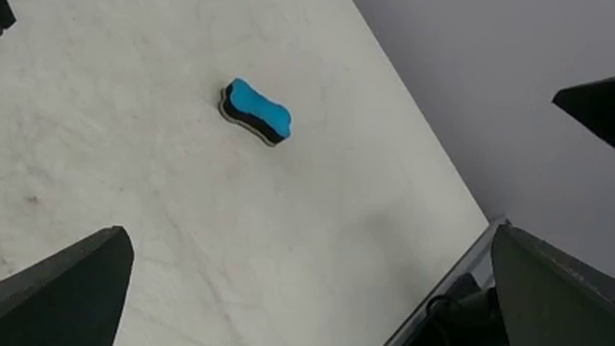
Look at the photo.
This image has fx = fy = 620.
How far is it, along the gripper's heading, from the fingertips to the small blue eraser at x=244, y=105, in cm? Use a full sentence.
To be level with the small blue eraser at x=244, y=105, the gripper must still advance 32.6 centimetres.
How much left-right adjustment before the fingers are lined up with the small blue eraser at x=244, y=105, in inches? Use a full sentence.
Lining my fingers up with the small blue eraser at x=244, y=105 takes a sideways move of 2.6 inches to the left.
